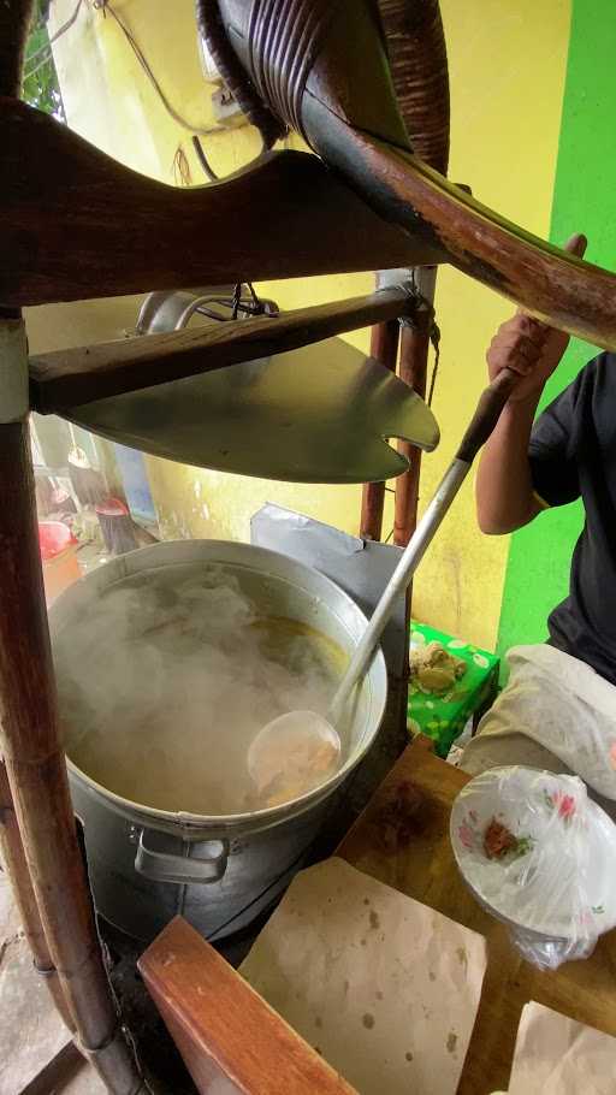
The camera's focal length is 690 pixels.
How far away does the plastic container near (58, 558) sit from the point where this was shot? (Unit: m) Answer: 1.895 metres
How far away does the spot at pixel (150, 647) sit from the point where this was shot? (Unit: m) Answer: 1.123 metres
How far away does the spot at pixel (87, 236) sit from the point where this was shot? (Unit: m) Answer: 0.426 metres
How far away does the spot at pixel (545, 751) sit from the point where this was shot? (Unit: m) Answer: 1.156 metres
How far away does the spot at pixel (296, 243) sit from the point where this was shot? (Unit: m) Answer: 0.513 metres
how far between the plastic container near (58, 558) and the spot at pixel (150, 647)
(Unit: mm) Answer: 895 millimetres
